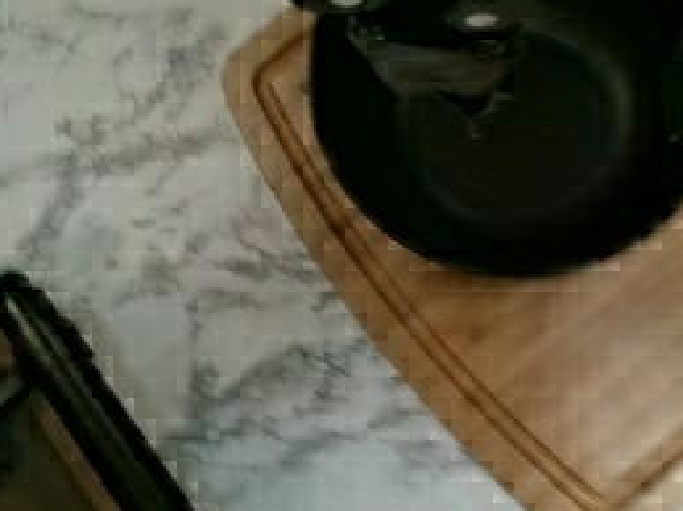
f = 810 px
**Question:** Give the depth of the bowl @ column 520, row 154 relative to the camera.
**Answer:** About 14.7 in from the camera.

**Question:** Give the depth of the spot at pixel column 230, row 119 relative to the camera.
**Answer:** About 17.1 in from the camera.

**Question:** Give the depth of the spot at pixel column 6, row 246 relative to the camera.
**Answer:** About 17.8 in from the camera.

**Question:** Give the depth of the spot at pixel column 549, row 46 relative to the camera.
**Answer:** About 14.9 in from the camera.

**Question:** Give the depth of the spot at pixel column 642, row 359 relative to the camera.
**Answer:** About 13.7 in from the camera.

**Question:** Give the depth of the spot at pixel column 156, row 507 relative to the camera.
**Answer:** About 12.5 in from the camera.

